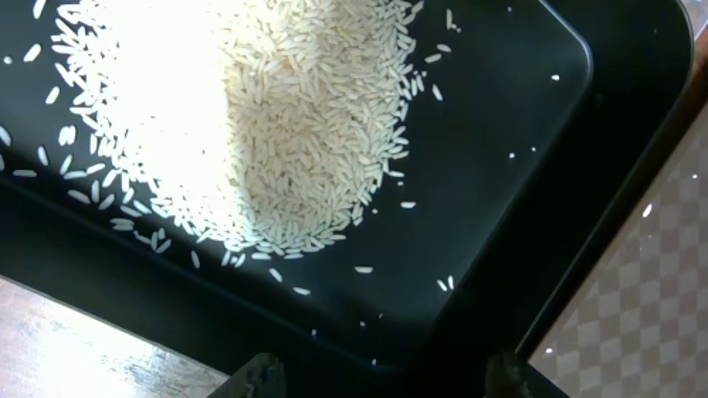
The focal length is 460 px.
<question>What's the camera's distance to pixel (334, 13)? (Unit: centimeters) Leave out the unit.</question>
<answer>17</answer>
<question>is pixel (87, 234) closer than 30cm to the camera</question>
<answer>yes</answer>
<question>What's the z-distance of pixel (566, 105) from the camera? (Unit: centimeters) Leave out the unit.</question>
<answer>20</answer>
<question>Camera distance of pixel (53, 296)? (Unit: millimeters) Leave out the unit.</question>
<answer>126</answer>
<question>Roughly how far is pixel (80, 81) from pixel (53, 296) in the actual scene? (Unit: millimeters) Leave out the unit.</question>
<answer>71</answer>
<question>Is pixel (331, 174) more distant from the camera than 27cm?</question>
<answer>no</answer>
